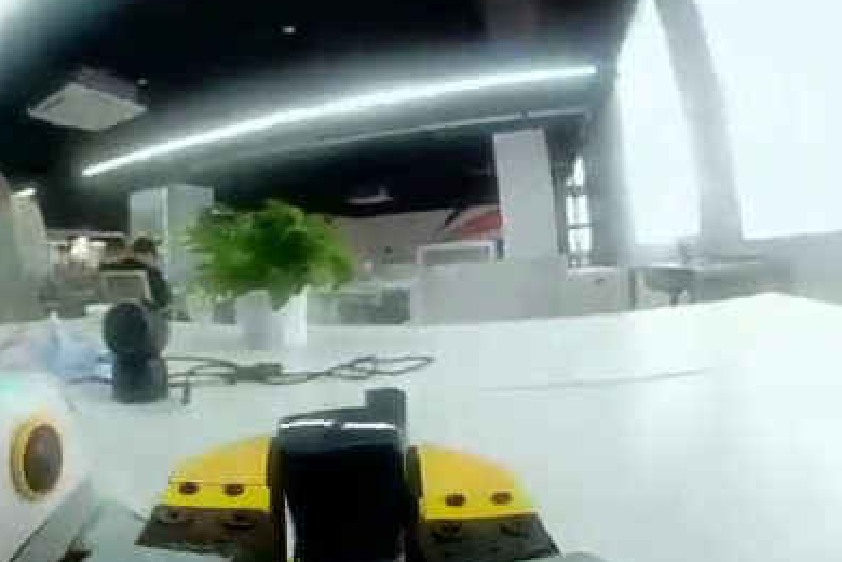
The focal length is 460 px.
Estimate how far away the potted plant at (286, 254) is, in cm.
95.3
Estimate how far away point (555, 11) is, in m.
2.968
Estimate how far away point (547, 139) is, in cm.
517.1
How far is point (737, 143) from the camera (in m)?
1.610
